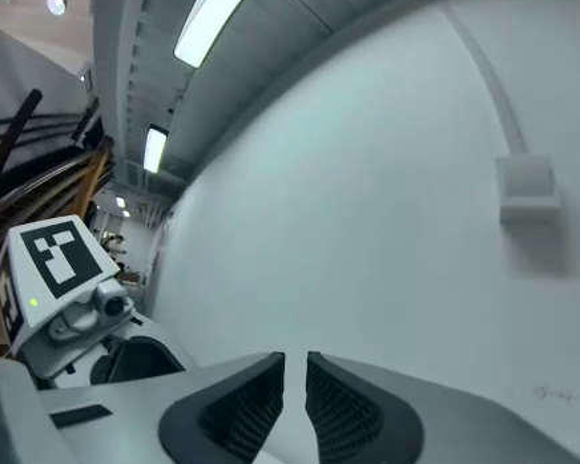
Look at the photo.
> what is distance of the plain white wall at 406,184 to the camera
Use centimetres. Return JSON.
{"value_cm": 35.8}
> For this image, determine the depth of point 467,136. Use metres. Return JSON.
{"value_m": 0.284}
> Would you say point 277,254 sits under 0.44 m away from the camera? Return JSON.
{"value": false}
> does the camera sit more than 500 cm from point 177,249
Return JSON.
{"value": false}
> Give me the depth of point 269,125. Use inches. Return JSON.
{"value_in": 41.6}
